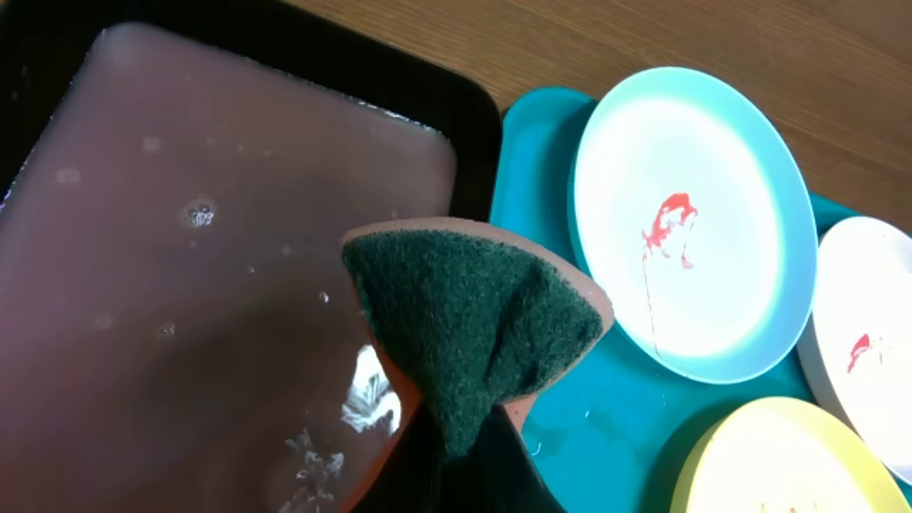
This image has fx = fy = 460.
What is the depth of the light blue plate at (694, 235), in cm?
27.6
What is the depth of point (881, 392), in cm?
32.2
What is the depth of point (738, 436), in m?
0.261
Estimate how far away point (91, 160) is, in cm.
18.7
